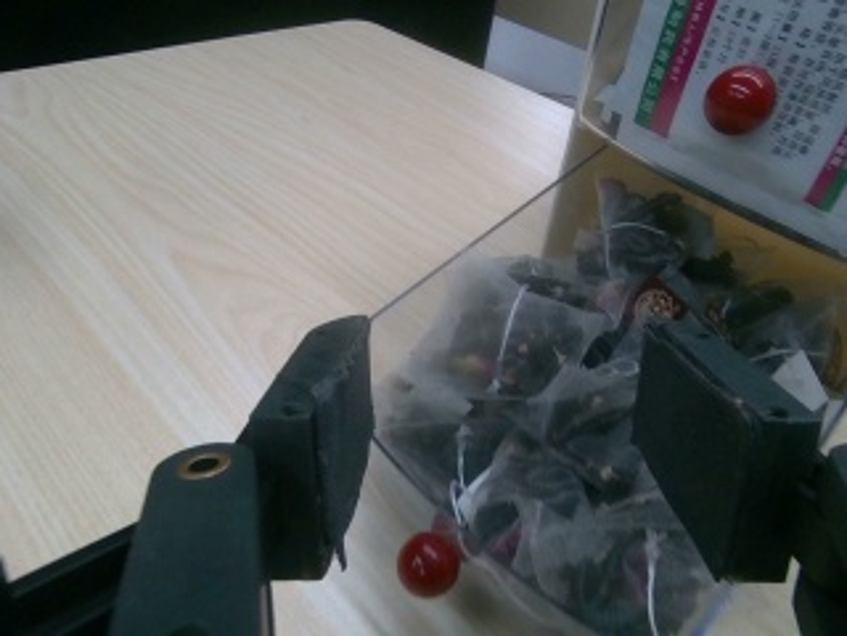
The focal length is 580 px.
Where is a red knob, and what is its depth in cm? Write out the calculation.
Location: (739, 104)
Endpoints: (741, 67), (741, 133)
Span in pixels = 133 - 67 = 66 px
Real span: about 1.6 cm
Depth = focal length * real span / span in pixels = 580 * 1.6 / 66 = 14.1 cm
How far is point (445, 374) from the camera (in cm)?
19.0
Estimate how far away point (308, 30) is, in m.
0.560
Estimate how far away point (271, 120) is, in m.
0.412
